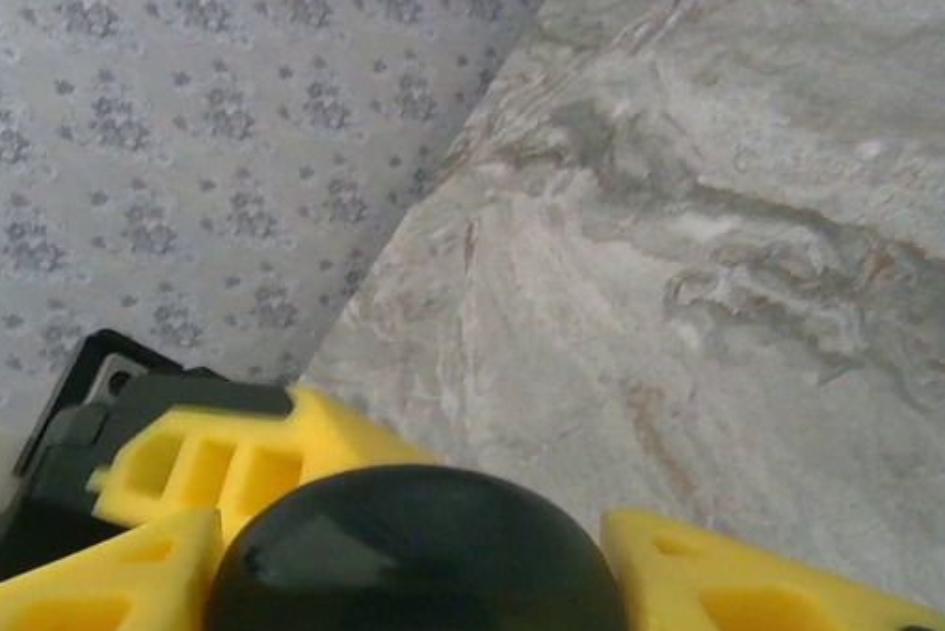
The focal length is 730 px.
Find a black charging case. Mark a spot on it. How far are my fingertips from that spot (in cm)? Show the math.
Where the fingertips would meet: at (414, 553), depth ≈ 9.3 cm
Black charging case: at (413, 585), depth ≈ 6.9 cm
Forward = object depth - fingertip depth = 6.9 - 9.3 = -2.4 cm
Right of the fingertips ≈ 0.0 cm
Down from the fingertips ≈ -0.6 cm
Straight-line distance = √(forward² + right² + down²) = √((-2.4)² + 0.0² + (-0.6)²) = 2.5 cm
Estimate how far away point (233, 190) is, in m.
0.619
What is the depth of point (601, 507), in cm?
33.4
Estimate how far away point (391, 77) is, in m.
0.660
